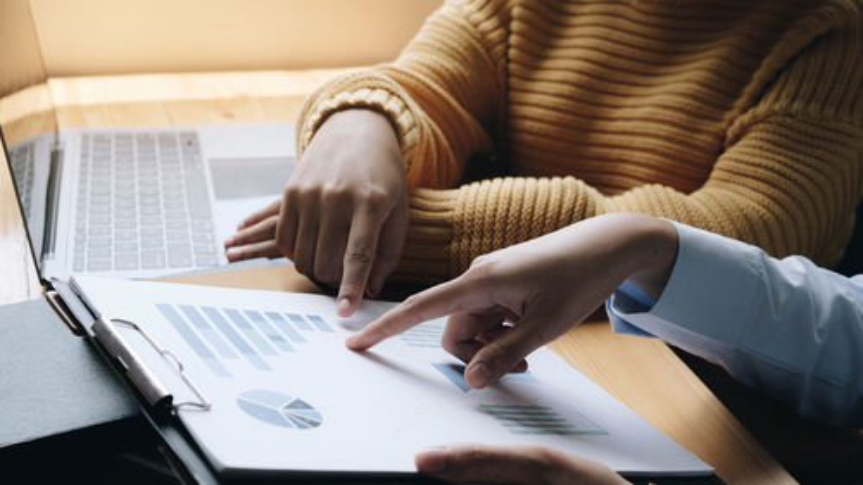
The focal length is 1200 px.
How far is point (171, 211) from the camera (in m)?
0.863
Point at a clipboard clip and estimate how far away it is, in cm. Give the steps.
Location: (142, 370)
Opposite edges: (95, 321), (207, 409)
Size in pixels = sqrt((207 - 95)^2 + (409 - 321)^2) = 142 px
True size: about 6.7 cm
Depth = focal length * true size / size in pixels = 1200 * 6.7 / 142 = 56.6 cm
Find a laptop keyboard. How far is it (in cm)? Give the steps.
Location: (142, 204)
Opposite edges: (135, 132), (151, 268)
Size in pixels = sqrt((151 - 135)^2 + (268 - 132)^2) = 137 px
True size: about 9.9 cm
Depth = focal length * true size / size in pixels = 1200 * 9.9 / 137 = 86.7 cm
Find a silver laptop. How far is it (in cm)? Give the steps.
Location: (147, 194)
Opposite edges: (26, 214), (292, 166)
Size in pixels = sqrt((292 - 26)^2 + (214 - 166)^2) = 270 px
True size: about 19.8 cm
Depth = focal length * true size / size in pixels = 1200 * 19.8 / 270 = 88.0 cm
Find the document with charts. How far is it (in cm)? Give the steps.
Location: (358, 396)
Opposite edges: (73, 282), (710, 468)
Size in pixels = sqrt((710 - 73)^2 + (468 - 282)^2) = 664 px
True size: about 33.0 cm
Depth = focal length * true size / size in pixels = 1200 * 33.0 / 664 = 59.6 cm
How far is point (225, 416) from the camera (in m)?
0.541
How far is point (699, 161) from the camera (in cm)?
84.8
